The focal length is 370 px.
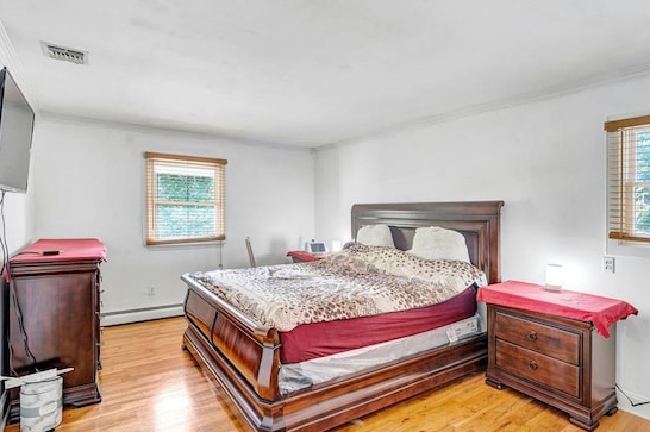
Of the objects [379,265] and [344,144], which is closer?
[379,265]

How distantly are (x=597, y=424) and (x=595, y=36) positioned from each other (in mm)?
2454

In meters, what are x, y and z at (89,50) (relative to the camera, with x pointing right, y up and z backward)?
(-1.56, 1.10, -2.56)

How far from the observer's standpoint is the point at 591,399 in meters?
2.33

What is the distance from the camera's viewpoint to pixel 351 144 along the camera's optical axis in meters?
5.44

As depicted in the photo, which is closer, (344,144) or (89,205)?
(89,205)

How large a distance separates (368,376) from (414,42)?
2.22m

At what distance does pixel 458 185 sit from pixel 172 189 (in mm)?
3628

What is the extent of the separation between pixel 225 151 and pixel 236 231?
1160 mm

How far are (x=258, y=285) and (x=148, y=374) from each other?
1218 mm

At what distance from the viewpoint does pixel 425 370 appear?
2.83 metres

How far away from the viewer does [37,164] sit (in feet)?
14.0

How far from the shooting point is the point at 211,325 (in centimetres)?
305

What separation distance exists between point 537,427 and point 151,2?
338 centimetres

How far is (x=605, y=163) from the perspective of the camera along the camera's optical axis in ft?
8.94

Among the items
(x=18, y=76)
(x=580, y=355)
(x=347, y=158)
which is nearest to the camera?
(x=580, y=355)

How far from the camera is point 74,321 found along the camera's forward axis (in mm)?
2682

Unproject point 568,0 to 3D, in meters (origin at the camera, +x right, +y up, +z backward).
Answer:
(1.20, 1.06, -1.80)

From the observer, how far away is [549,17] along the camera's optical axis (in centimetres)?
195

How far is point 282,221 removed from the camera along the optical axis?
5.97 meters

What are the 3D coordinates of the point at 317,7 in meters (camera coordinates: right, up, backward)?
(-0.04, 1.07, -1.94)

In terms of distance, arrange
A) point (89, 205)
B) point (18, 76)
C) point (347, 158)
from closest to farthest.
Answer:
point (18, 76) < point (89, 205) < point (347, 158)

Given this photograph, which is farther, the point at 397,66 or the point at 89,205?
the point at 89,205
